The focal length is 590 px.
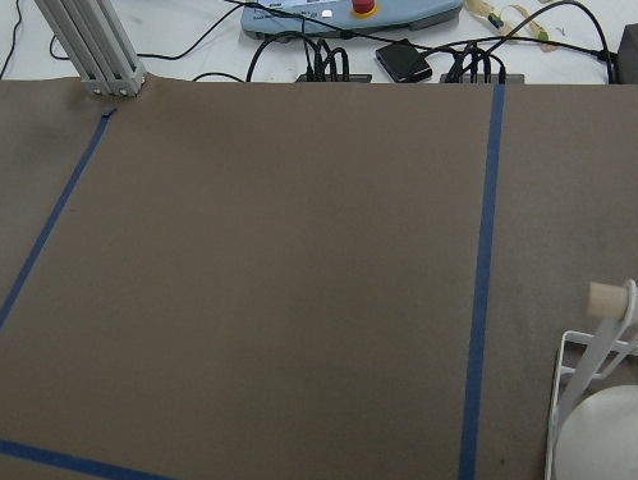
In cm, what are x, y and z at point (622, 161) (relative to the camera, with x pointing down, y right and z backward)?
(-6.3, 24.4, -49.0)

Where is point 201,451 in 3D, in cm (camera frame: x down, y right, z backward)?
(14.8, -8.2, -41.2)

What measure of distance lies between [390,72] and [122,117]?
1.076 feet

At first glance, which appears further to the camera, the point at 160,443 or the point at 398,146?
the point at 398,146

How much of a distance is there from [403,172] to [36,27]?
0.749m

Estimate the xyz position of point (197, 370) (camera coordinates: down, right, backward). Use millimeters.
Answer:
(99, -92, -447)

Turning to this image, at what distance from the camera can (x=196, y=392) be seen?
438mm

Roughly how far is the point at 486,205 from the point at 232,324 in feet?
0.744

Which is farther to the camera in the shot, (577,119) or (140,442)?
(577,119)

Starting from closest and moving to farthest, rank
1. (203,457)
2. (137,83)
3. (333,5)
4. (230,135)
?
1. (203,457)
2. (230,135)
3. (137,83)
4. (333,5)

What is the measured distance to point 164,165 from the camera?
1.884ft

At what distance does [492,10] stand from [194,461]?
646 millimetres

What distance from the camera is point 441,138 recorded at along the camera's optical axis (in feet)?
1.753

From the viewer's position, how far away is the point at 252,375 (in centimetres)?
43.8

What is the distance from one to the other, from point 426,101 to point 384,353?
255 millimetres

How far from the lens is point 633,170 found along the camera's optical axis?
48.3 cm

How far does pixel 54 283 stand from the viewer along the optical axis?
20.32 inches

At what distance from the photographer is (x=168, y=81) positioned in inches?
25.16

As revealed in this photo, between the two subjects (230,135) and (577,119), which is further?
(230,135)

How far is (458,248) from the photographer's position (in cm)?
47.0

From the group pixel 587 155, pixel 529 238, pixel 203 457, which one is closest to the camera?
pixel 203 457

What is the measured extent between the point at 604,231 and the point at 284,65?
18.61 inches

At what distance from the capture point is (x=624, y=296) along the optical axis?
243mm
